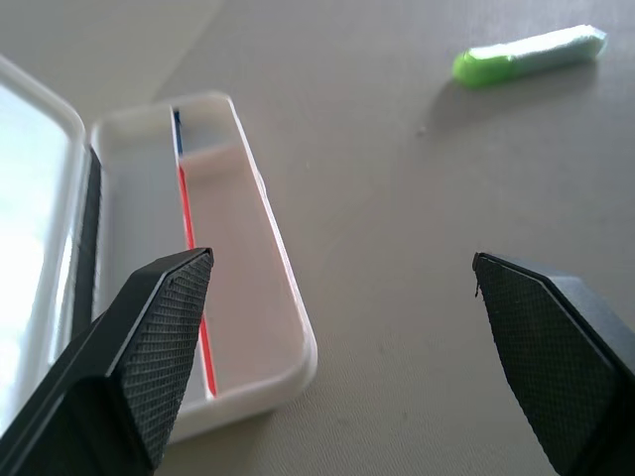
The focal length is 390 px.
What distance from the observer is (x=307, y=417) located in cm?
13.2

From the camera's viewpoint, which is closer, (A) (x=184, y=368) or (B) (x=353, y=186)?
(A) (x=184, y=368)

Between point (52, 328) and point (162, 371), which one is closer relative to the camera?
point (162, 371)

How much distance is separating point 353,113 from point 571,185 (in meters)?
0.126

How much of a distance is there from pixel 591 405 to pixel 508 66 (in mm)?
226

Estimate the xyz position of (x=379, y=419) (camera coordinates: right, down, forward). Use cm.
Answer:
(2.1, 6.0, 12.9)

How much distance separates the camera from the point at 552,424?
7.0 centimetres

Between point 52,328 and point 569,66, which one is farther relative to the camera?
point 569,66

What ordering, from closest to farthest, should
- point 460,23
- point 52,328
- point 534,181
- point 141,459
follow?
point 141,459
point 52,328
point 534,181
point 460,23

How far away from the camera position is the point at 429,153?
0.718 feet

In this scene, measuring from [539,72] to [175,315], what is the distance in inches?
10.46

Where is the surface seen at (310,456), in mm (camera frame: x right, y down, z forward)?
(-2, 70, 125)

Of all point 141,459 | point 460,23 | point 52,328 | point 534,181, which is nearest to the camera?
point 141,459

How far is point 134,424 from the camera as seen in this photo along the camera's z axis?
2.41 inches

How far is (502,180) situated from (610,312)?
0.475ft

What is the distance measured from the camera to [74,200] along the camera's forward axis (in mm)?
157

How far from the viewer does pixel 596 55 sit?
24.5 centimetres

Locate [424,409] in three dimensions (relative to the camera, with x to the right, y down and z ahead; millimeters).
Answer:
(35, 56, 128)

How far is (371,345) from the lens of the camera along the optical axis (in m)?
0.145

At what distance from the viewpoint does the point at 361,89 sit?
0.257 m

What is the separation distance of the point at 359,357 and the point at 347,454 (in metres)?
0.032

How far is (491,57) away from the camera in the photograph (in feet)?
0.753

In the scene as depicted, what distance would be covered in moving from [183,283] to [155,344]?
17 mm
